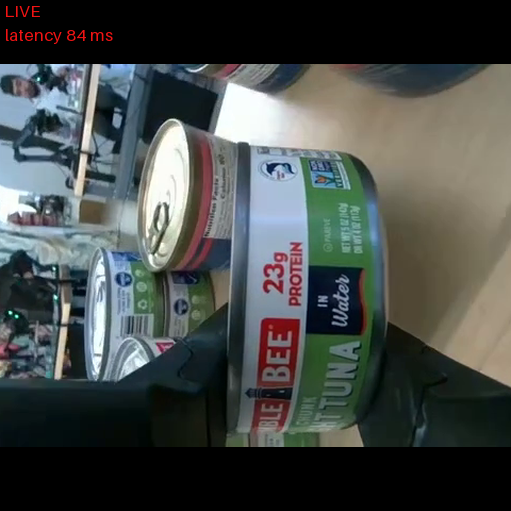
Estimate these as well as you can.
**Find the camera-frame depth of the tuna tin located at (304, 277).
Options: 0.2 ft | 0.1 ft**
0.2 ft

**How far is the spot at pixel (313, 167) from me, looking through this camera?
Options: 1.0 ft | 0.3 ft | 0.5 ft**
0.3 ft

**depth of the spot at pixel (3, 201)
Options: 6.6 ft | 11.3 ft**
11.3 ft

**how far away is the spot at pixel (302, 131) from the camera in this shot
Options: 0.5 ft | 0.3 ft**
0.5 ft

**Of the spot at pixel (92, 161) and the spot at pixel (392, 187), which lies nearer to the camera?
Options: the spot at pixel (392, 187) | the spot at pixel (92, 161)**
the spot at pixel (392, 187)

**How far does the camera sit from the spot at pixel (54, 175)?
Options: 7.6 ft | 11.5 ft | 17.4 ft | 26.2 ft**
11.5 ft

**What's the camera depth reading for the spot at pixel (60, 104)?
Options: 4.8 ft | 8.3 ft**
8.3 ft

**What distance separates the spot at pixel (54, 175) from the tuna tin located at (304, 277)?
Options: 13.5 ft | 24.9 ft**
13.5 ft

